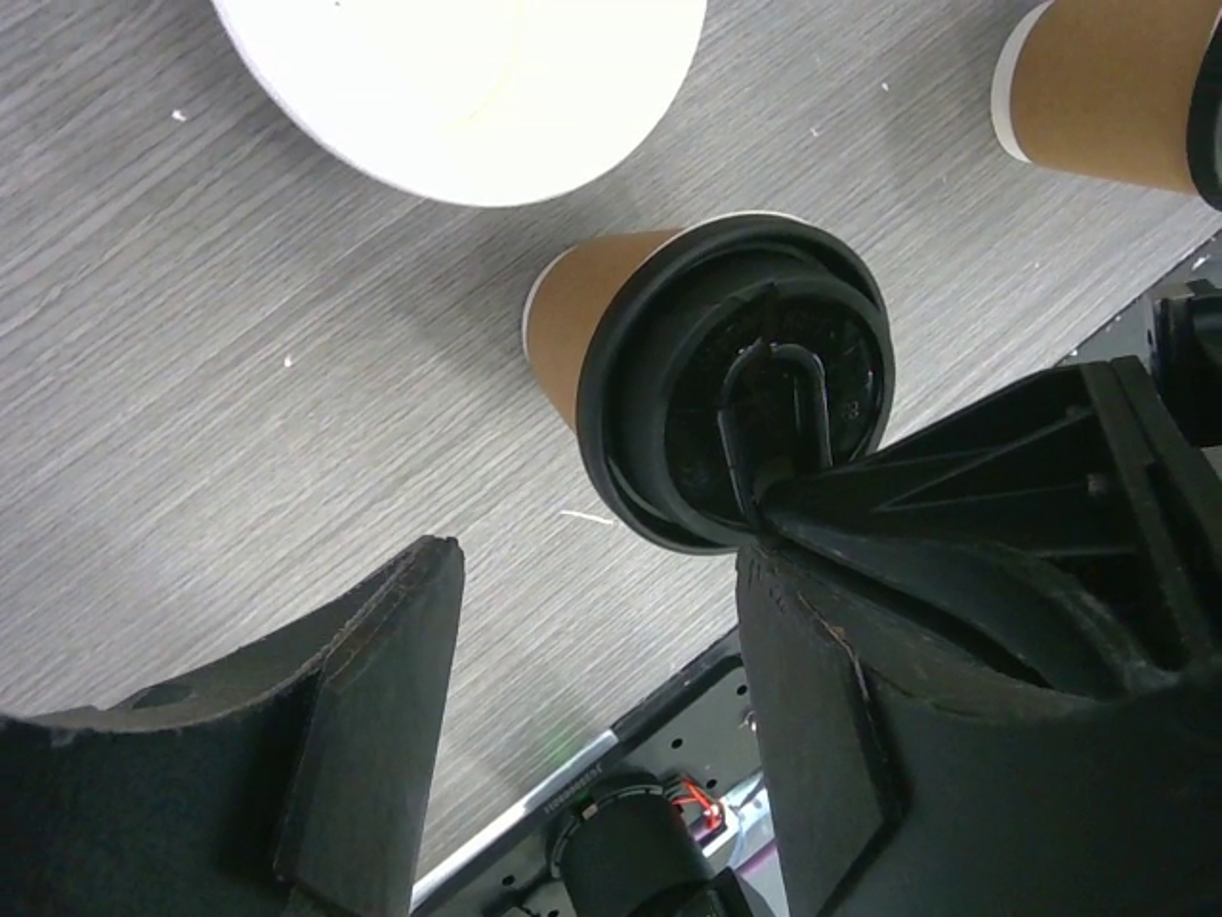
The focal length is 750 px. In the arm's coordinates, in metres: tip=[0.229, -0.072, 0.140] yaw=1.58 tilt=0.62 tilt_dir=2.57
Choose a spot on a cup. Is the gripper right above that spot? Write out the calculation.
Cup: at (715, 362)
Going straight down, the gripper lands at: (462, 390)
Error right in the picture ≈ 0.037 m
Error up in the picture ≈ 0.032 m
Picture right, in the arm's axes = (cos(yaw), sin(yaw)) = (cos(1.58), sin(1.58)) = (-0.009, 1.000)
Picture up, in the arm's axes = (-sin(yaw), cos(yaw)) = (-1.000, -0.009)
Move = error right × picture right + error up × picture up = 0.037 × (-0.009, 1.000) + 0.032 × (-1.000, -0.009) = (-0.032, 0.037) m
Target = tip + move = (0.229, -0.072) + (-0.032, 0.037) = (0.197, -0.035) m
Length of the move = √((-0.032)² + 0.037²) = 0.049 m
Lined up (within 0.02 m)? 0.049 ≥ 0.02, so no
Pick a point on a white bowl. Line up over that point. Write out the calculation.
White bowl: at (482, 104)
Going straight down, the gripper lands at: (462, 390)
Error right in the picture ≈ 0.007 m
Error up in the picture ≈ 0.090 m
Picture right, in the arm's axes = (cos(yaw), sin(yaw)) = (cos(1.58), sin(1.58)) = (-0.009, 1.000)
Picture up, in the arm's axes = (-sin(yaw), cos(yaw)) = (-1.000, -0.009)
Move = error right × picture right + error up × picture up = 0.007 × (-0.009, 1.000) + 0.090 × (-1.000, -0.009) = (-0.090, 0.006) m
Target = tip + move = (0.229, -0.072) + (-0.090, 0.006) = (0.139, -0.066) m
Length of the move = √((-0.090)² + 0.006²) = 0.090 m
Lined up already (within 0.02 m)? 0.090 ≥ 0.02, so no
